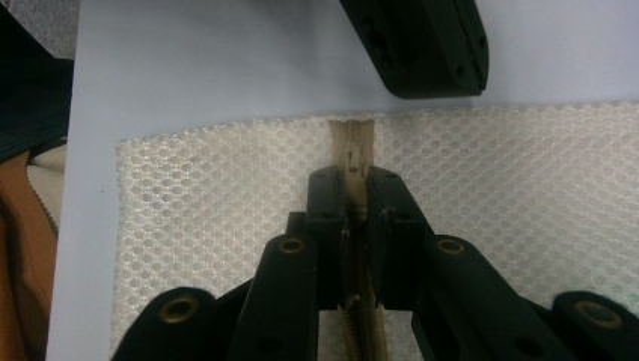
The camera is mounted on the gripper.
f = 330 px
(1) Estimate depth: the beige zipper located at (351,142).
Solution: ~10.3 centimeters.
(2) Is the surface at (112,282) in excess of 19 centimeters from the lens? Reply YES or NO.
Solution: NO.
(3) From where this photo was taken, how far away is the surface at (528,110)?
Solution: ~12.0 centimeters.
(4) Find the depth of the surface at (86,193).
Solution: ~12.0 centimeters.
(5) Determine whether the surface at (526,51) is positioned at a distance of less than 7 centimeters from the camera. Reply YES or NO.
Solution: NO.
